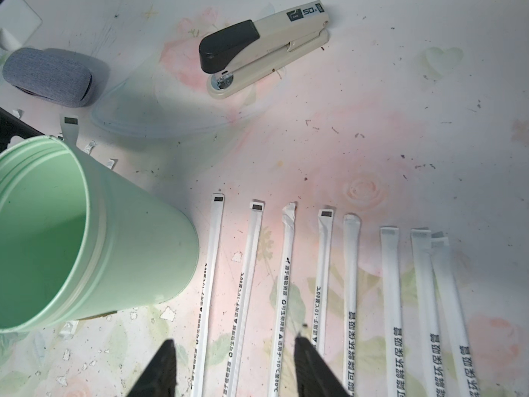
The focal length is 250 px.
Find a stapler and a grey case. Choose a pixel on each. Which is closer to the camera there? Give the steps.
Stapler: pixel (246, 51), depth ≈ 27.9 cm
Grey case: pixel (45, 74), depth ≈ 36.3 cm
Comparison: 27.9 < 36.3
Closer to the camera: stapler
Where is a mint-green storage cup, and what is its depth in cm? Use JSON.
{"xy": [37, 260], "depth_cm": 21.1}
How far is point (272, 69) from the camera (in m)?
0.311
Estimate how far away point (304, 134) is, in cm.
28.5
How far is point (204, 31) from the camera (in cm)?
35.7
